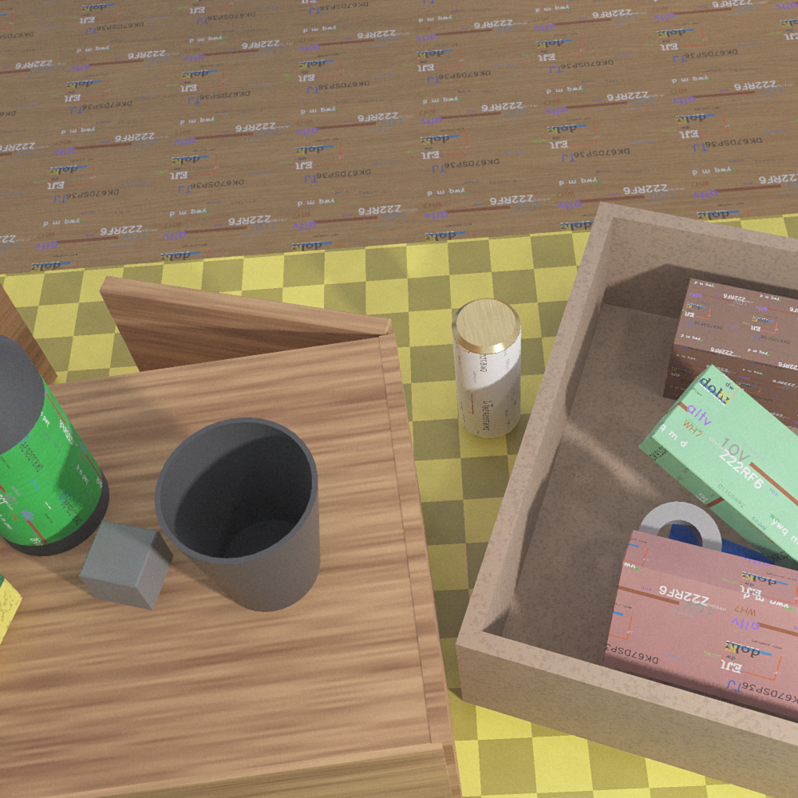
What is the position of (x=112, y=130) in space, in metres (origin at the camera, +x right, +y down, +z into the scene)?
(-0.555, -0.520, 2.187)

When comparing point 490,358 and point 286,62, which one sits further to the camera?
point 286,62

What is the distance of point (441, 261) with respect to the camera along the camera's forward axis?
1072 mm

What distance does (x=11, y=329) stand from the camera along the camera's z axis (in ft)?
3.123

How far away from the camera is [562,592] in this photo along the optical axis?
879mm

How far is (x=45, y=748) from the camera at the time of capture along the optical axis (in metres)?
0.612

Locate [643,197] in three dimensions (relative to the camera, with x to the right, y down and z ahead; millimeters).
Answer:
(428, -352, 1977)

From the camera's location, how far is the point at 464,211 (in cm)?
199.6

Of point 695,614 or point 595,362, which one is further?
point 595,362

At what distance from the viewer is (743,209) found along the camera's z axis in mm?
1942

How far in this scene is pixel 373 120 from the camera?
2139 millimetres

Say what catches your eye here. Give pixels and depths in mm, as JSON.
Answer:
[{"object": "can", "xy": [487, 366], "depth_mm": 866}]

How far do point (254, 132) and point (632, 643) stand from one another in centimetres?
159.7

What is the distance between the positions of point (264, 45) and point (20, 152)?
0.526m

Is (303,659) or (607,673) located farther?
(607,673)

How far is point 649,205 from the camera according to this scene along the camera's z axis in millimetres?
1966

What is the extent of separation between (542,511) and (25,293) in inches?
21.48

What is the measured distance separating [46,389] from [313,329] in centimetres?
20.5
